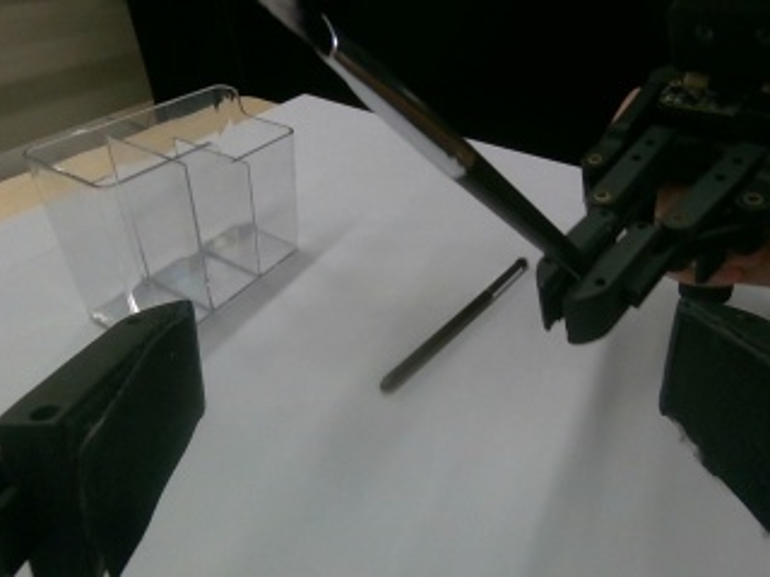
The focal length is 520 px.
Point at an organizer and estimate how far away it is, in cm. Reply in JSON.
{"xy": [167, 181], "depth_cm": 24.0}
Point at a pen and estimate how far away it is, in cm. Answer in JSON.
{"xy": [472, 311], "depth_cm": 31.4}
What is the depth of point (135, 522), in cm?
7.1
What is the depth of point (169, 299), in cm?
27.0
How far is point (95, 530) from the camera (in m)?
0.062
